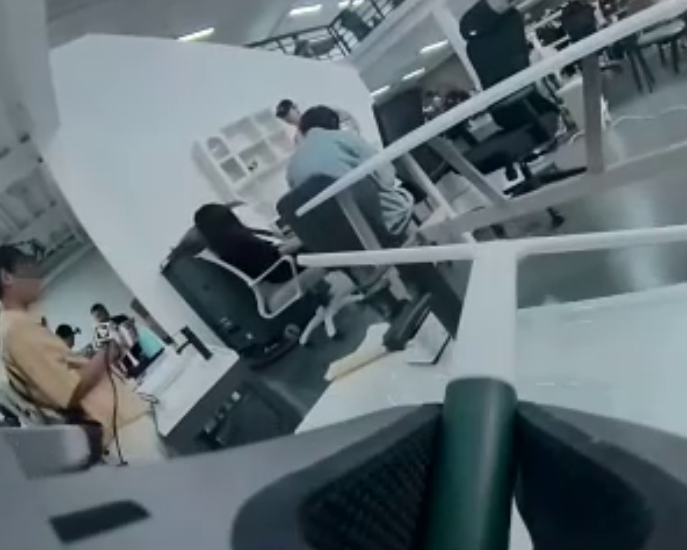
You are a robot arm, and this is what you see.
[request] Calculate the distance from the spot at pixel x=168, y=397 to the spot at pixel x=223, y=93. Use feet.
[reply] 10.5
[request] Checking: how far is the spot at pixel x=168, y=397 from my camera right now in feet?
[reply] 5.4
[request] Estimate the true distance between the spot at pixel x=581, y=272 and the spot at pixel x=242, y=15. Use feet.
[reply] 22.2
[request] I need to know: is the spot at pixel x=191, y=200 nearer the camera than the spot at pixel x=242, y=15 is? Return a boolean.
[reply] true
